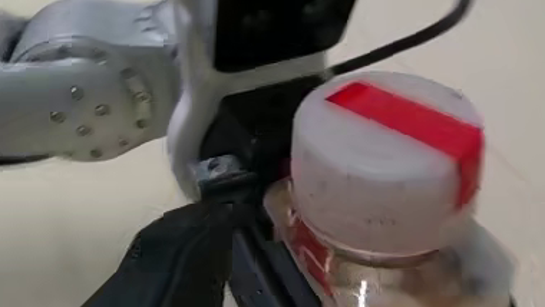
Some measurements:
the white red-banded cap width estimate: 39 mm
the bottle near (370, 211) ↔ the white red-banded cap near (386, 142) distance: 14 mm
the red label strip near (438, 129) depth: 116 mm
